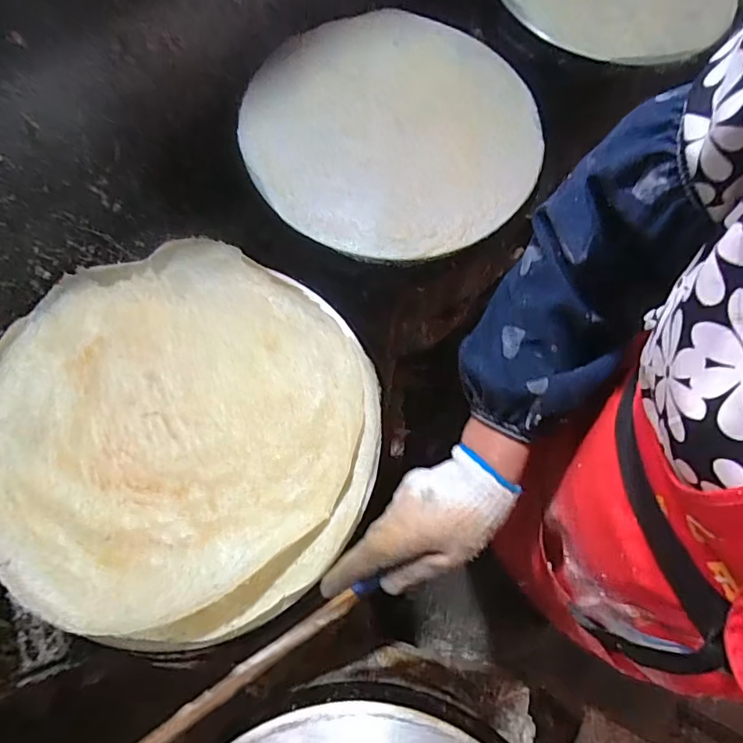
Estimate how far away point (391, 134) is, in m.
0.663
